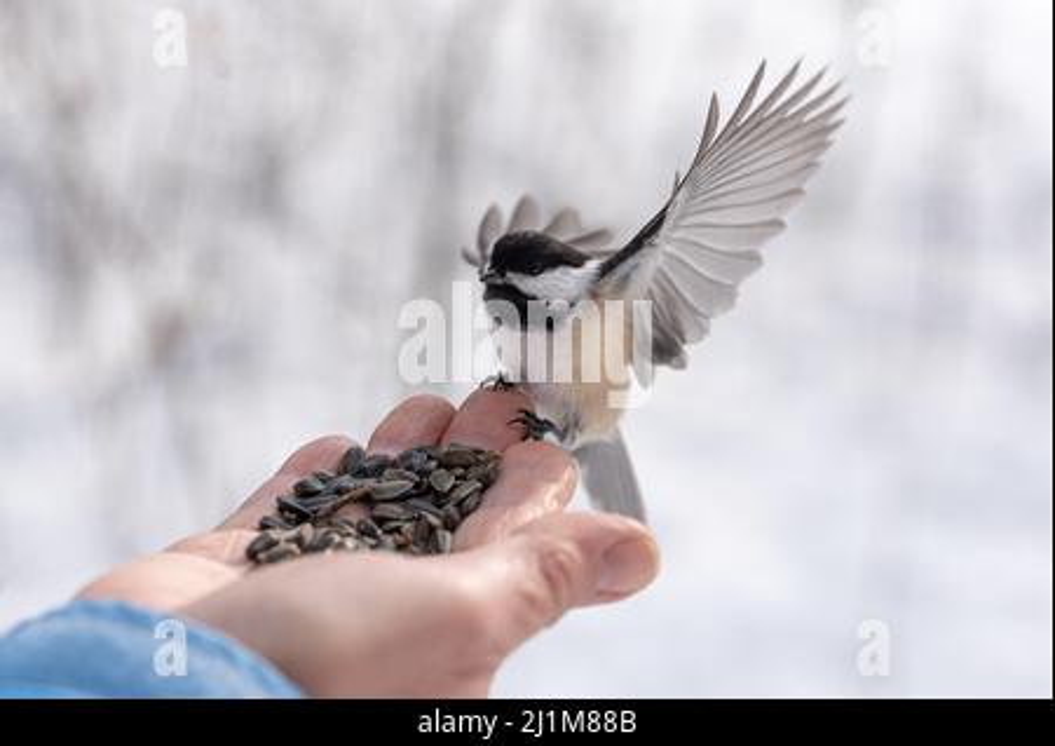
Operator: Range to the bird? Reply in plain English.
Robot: In this image, the depth of the bird is roughly 39.3 cm.
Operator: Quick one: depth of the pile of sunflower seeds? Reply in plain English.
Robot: The pile of sunflower seeds is at a depth of 36.6 cm.
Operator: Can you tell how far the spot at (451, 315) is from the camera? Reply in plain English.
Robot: In camera coordinates, the spot at (451, 315) has a depth of 42.8 cm.
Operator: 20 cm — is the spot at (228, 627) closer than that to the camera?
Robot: no
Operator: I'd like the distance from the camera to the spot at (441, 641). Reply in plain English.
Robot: The spot at (441, 641) is at a depth of 29.3 cm.
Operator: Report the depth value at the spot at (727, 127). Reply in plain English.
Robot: The distance between the lens and the spot at (727, 127) is 38.4 cm.
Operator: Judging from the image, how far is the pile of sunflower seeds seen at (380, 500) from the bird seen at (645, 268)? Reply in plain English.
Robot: The distance from the pile of sunflower seeds seen at (380, 500) to the bird seen at (645, 268) is 7.2 cm.
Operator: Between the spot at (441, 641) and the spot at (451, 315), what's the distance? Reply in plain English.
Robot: Measured point to point, the spot at (441, 641) and the spot at (451, 315) are 14.5 cm apart.
